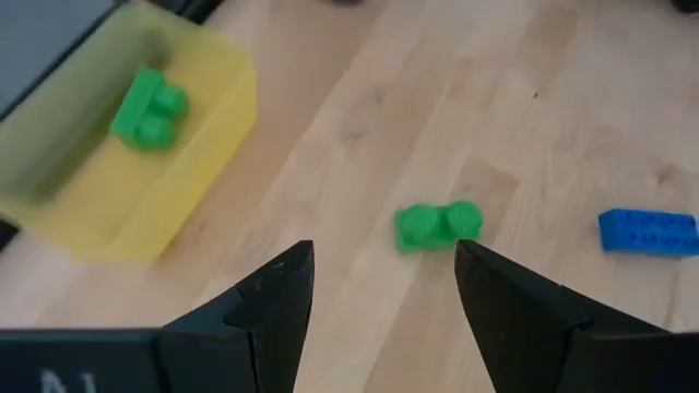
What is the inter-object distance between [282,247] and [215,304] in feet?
0.719

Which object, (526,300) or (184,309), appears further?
(184,309)

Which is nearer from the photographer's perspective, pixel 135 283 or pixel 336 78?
pixel 135 283

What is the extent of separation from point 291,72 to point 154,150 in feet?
0.470

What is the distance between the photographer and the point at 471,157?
31.4 centimetres

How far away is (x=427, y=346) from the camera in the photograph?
25.9 centimetres

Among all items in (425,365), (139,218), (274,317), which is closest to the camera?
(274,317)

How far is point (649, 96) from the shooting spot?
0.340 m

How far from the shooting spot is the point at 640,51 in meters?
0.358

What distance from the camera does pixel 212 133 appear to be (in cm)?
25.8

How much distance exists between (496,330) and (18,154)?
0.331 metres

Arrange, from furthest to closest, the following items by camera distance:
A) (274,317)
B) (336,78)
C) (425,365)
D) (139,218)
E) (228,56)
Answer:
(336,78)
(228,56)
(425,365)
(139,218)
(274,317)

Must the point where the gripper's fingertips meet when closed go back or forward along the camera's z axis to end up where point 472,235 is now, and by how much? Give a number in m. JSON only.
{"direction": "forward", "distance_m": 0.153}

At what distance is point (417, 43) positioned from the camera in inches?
14.09

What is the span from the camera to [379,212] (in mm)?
295

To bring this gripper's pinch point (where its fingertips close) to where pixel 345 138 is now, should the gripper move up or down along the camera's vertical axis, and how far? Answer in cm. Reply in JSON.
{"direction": "up", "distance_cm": 7.5}

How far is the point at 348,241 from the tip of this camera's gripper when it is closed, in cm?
17.8

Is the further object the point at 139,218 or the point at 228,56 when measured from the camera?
the point at 228,56

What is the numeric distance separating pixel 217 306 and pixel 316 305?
211mm

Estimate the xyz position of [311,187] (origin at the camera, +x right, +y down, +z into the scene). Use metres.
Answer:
(-0.035, -0.011, 0.302)

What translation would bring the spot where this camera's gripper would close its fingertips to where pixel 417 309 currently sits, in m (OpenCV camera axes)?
(0.039, 0.064, 0.159)

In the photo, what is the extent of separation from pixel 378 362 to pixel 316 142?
18.7cm

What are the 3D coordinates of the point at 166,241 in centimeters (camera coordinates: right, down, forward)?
(-14.4, 3.3, 27.4)

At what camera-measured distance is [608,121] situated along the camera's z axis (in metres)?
0.330

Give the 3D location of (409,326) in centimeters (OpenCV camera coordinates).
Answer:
(4.2, 9.5, 26.4)

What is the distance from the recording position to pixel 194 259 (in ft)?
0.912

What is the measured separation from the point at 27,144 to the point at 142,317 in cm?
15.2
